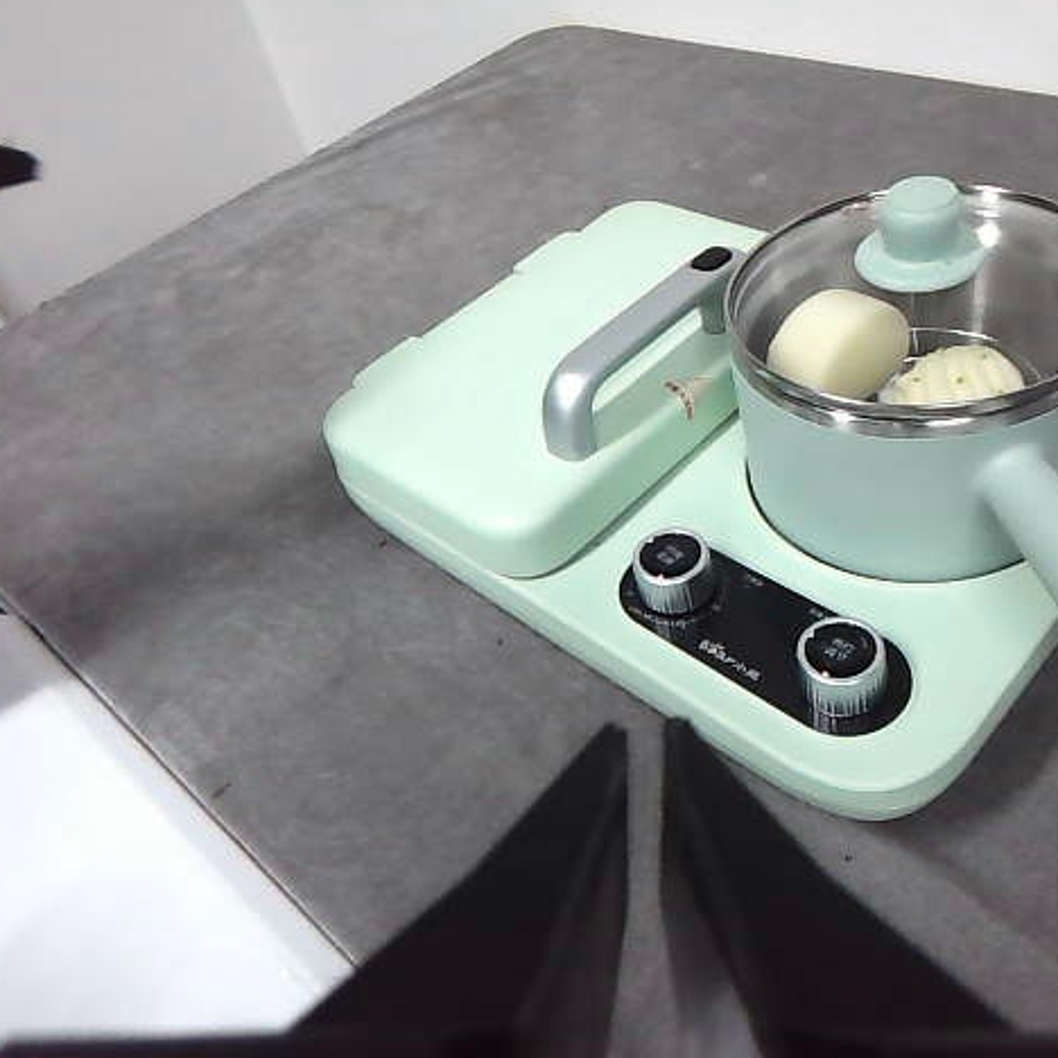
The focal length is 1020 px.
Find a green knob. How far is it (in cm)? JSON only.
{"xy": [918, 227], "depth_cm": 37.4}
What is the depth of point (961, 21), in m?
0.83
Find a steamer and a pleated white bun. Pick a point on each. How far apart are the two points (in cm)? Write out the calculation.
Steamer: at (928, 412), depth: about 35.8 cm
Pleated white bun: at (957, 374), depth: about 40.1 cm
Difference in the image plane: about 3.0 cm
Depth difference = 40.1 - 35.8 = 4.3 cm
Straight-line distance = sqrt(difference in the image plane^2 + depth difference^2) = sqrt(3.0^2 + 4.3^2) = 5.2 cm
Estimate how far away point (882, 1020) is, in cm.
6.7
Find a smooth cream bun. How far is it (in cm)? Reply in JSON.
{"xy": [837, 340], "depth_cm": 43.4}
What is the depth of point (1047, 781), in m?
0.41
